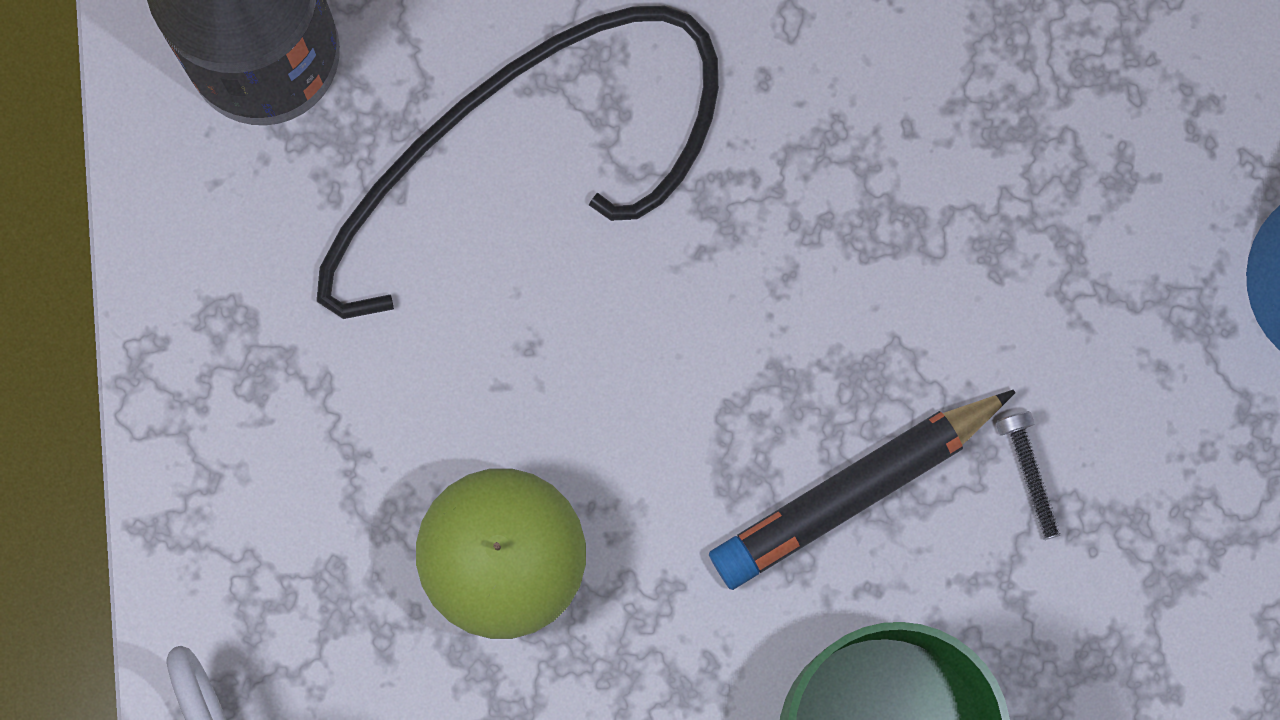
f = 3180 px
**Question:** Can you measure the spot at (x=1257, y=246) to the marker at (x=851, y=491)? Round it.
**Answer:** The distance is about 0.2 m.

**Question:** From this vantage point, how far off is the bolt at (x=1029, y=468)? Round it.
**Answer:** About 1.3 m.

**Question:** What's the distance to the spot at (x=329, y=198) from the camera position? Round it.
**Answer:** Close to 1.3 m.

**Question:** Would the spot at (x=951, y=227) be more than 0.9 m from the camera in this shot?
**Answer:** yes

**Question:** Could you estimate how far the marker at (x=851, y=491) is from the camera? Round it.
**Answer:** Estimated at 1.3 m.

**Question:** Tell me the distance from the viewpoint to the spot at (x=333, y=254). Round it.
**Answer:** 1.3 m from the camera.

